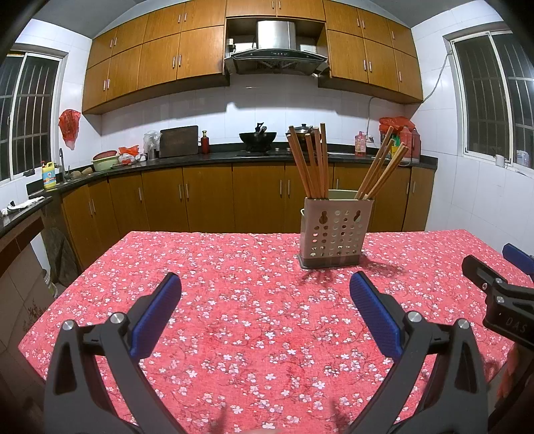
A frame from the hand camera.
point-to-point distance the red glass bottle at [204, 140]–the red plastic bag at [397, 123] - 201cm.
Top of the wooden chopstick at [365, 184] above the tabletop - 25cm.
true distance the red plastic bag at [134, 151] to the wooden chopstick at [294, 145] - 217cm.
